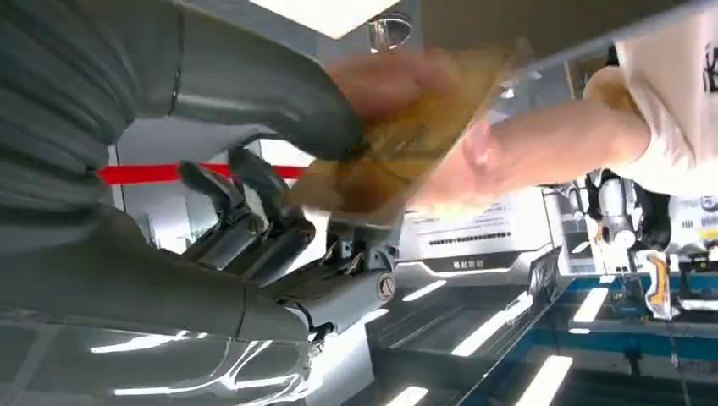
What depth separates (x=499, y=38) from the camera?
149 mm

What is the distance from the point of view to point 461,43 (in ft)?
0.523

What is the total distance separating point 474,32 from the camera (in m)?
0.156

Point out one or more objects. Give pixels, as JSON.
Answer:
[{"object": "card", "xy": [399, 145]}]

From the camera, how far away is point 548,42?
0.138 meters

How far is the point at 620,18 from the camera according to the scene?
4.88 inches

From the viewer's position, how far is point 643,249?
1.662 m

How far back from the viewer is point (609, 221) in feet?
5.397
